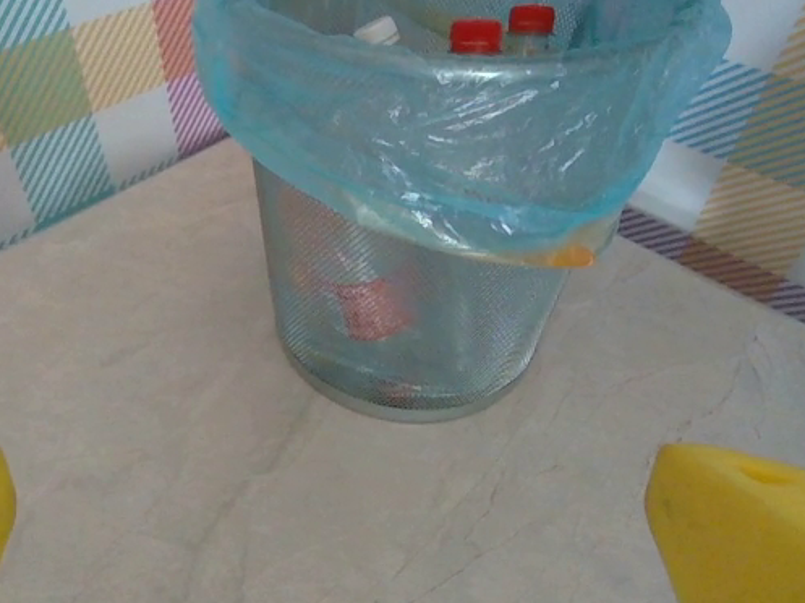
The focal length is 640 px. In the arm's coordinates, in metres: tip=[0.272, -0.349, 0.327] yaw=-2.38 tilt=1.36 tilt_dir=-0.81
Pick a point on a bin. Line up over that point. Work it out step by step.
Bin: pixel (504, 334)
Where the gripper would land: below the picture
Gap right in the picture ≈ 0.118 m
Gap up in the picture ≈ 0.232 m
Picture right, in the arm's axes = (cos(yaw), sin(yaw)) = (cos(-2.38), sin(-2.38)) = (-0.724, -0.690)
Picture up, in the arm's axes = (-sin(yaw), cos(yaw)) = (0.690, -0.724)
Move = gap right · picture right + gap up · picture up = 0.118 · (-0.724, -0.690) + 0.232 · (0.690, -0.724) = (0.075, -0.249) m
Goal = tip + move = (0.272, -0.349) + (0.075, -0.249) = (0.347, -0.598) m
Distance to move = √(0.075² + (-0.249)²) = 0.260 m
Lined up before moving (within 0.02 m)? 0.260 ≥ 0.02, so no
